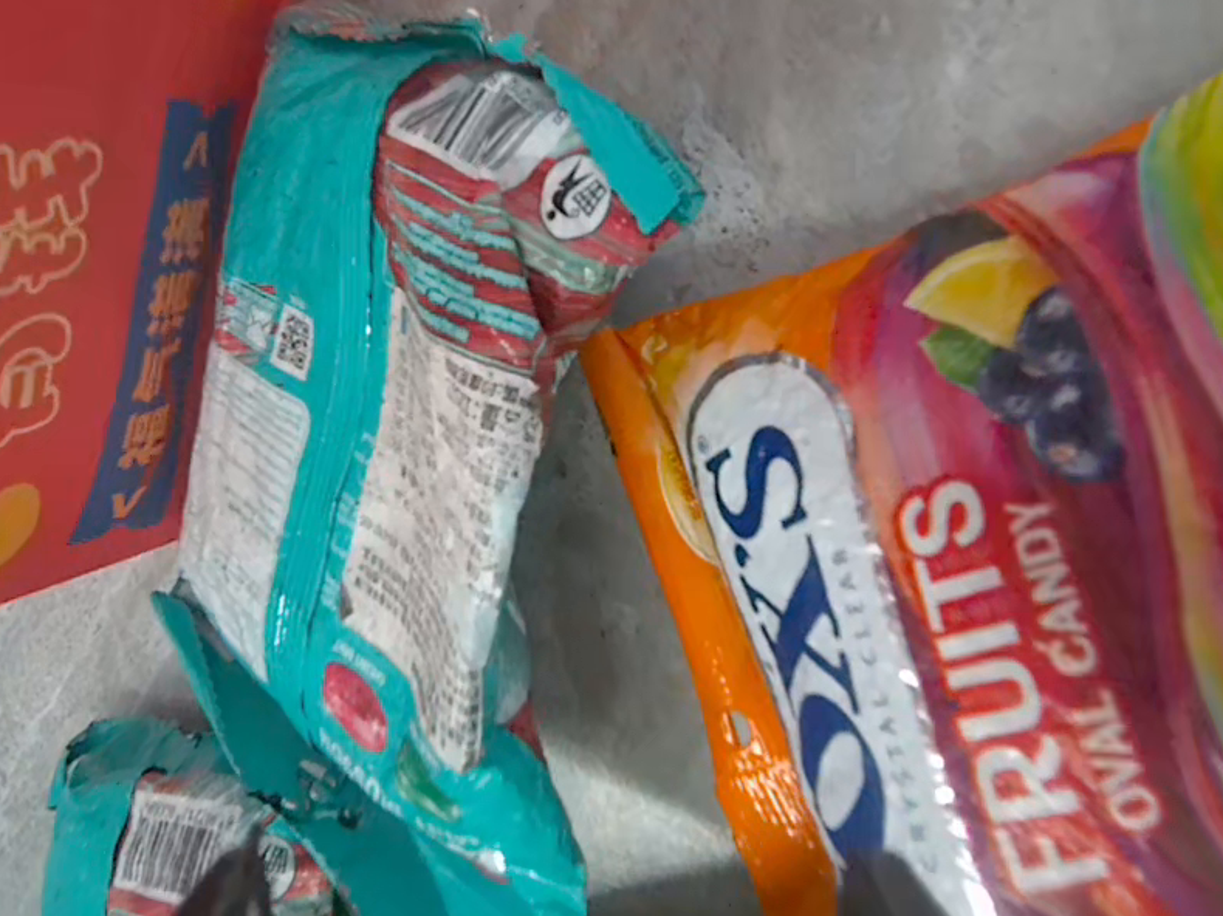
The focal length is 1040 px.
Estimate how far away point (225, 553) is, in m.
0.219
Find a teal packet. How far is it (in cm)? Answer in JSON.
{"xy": [455, 203], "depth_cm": 16.2}
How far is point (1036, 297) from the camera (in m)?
0.135
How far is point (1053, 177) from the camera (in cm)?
14.4
